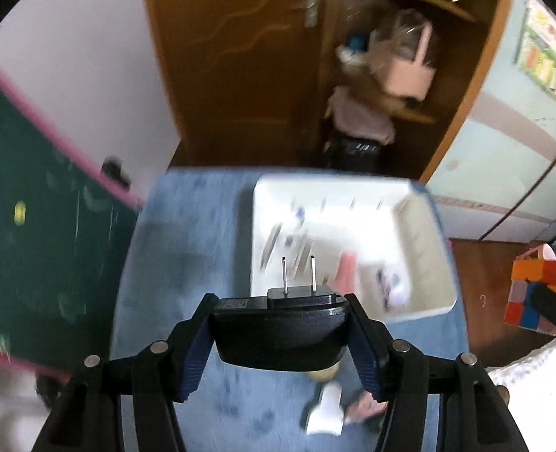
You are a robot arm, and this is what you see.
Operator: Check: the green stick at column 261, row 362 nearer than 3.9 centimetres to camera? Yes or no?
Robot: no green stick visible
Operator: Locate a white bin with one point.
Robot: column 420, row 257
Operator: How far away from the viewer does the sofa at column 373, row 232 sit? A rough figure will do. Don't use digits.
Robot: no sofa in this image
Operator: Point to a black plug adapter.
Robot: column 279, row 334
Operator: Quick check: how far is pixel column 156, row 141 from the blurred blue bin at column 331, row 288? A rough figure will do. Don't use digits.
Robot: no blurred blue bin visible
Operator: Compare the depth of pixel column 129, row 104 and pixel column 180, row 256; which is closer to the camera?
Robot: pixel column 180, row 256
